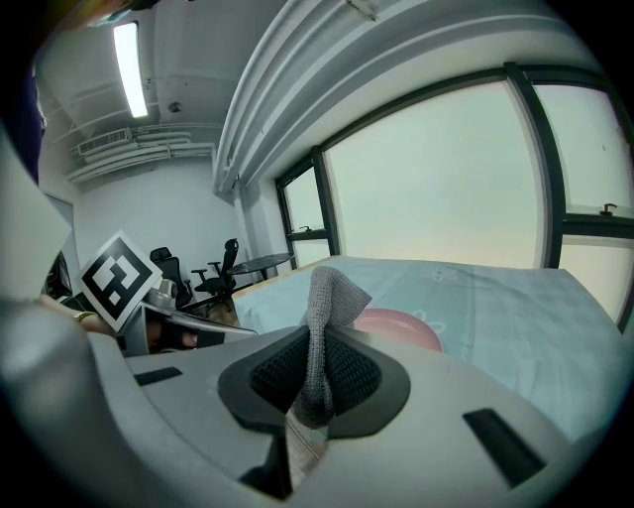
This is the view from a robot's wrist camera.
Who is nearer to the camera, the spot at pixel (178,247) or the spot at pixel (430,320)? The spot at pixel (430,320) is closer to the camera.
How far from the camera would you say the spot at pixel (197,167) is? It's 2.03 m away.
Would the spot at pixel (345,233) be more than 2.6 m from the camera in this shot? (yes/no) no
